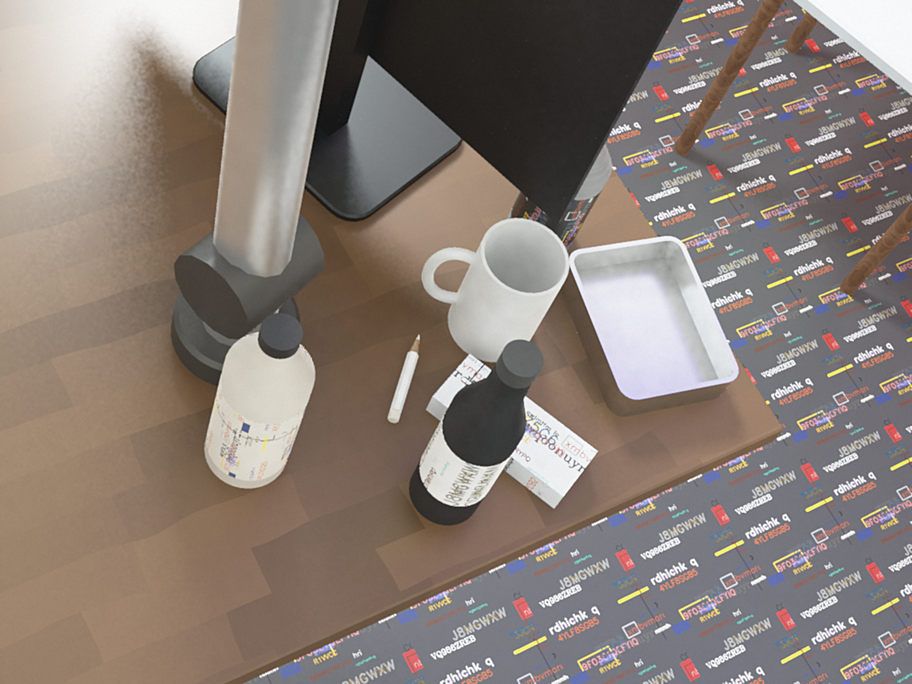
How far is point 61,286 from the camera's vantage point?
124.9 cm

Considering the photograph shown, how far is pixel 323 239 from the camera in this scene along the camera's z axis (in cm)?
133.6

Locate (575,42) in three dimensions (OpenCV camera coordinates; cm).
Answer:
(9.0, -22.4, 113.2)

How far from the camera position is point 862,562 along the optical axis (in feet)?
7.760

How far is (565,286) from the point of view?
53.58 inches

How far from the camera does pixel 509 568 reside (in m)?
2.211

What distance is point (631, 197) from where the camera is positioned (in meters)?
1.445

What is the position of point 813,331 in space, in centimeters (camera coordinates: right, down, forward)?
(60.8, -1.7, 256.6)

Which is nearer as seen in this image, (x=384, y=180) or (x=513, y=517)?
(x=513, y=517)

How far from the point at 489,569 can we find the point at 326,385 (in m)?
0.204

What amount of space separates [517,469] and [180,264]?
0.325 meters

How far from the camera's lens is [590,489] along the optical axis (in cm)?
127.8

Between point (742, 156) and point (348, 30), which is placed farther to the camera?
point (742, 156)

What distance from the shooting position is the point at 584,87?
1.154 meters

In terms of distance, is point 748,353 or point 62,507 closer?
point 62,507

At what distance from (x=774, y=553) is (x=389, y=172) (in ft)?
3.956

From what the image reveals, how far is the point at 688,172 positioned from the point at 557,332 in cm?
139.3
